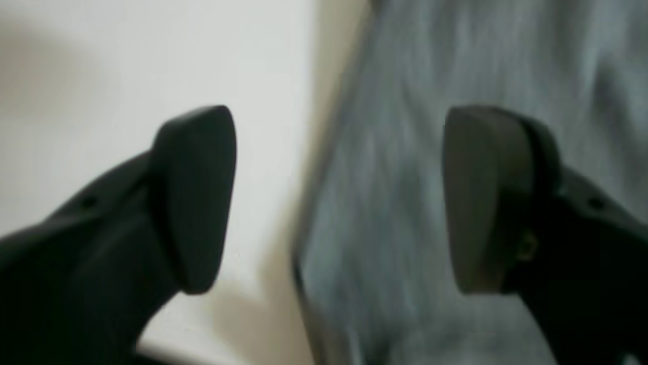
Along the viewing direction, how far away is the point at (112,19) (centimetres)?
23.5 cm.

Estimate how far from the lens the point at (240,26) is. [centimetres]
23.4 cm.

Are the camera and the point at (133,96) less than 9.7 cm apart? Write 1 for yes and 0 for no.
0

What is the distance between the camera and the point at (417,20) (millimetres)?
221 mm.

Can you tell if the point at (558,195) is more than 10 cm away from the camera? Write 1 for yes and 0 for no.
0

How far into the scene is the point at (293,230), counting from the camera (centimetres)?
23.4 cm.

